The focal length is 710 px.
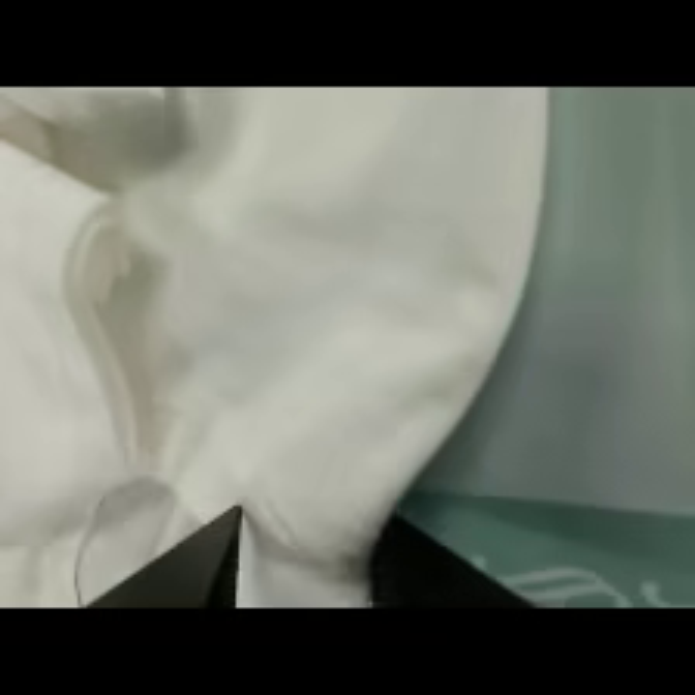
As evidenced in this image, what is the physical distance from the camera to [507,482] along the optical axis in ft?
0.452

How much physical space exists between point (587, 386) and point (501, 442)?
0.065ft

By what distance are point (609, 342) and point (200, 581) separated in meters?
0.090

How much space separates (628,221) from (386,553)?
89mm

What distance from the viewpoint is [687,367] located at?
0.385ft

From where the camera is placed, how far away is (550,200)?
0.375 feet

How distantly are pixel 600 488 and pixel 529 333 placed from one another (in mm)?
32

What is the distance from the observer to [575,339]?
121 mm

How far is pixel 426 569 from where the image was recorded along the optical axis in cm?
15.0

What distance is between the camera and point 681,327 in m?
0.116

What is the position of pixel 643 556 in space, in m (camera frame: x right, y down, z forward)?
(0.065, 0.032, 0.136)

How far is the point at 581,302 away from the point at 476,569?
0.061m

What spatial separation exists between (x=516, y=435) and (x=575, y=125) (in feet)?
0.180

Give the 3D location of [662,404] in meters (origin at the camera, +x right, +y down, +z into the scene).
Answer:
(0.061, 0.003, 0.120)

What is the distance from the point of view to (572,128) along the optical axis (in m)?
0.110

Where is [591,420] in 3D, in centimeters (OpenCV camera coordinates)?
(5.1, 0.6, 12.6)

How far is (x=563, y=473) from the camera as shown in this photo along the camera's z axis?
0.132 m

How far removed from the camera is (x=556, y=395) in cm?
12.7
